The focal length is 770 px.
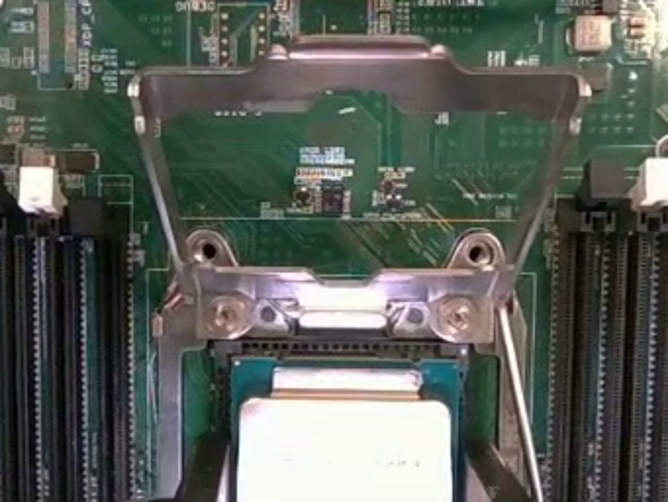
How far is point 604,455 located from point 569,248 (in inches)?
1.71

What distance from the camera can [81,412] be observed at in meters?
0.160

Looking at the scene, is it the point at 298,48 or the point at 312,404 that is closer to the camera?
the point at 298,48

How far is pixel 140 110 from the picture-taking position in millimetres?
102

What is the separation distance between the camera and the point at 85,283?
0.520 feet

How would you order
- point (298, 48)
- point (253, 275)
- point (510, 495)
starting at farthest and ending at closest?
point (253, 275), point (510, 495), point (298, 48)

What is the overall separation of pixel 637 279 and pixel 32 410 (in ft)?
0.420

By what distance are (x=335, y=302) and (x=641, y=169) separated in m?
0.062

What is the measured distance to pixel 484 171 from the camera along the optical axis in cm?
16.1

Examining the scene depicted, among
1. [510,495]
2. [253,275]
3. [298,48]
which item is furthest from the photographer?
[253,275]

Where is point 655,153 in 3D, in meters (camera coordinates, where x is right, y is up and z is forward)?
(0.065, 0.020, 0.162)

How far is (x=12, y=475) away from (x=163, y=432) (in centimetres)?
3.4

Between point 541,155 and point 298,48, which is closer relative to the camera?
point 298,48

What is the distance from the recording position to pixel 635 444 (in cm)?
16.2

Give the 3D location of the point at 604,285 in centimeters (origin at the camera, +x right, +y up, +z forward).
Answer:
(5.5, -0.7, 16.0)

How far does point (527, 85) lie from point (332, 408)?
0.234 ft

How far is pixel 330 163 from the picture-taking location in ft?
0.526

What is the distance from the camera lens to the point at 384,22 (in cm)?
15.9

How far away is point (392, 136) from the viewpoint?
0.526 ft

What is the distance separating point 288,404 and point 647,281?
3.02 inches

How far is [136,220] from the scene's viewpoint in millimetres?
160

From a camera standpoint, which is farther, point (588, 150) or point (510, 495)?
point (588, 150)

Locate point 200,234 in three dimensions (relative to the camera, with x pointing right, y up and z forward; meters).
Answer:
(-0.028, 0.003, 0.160)
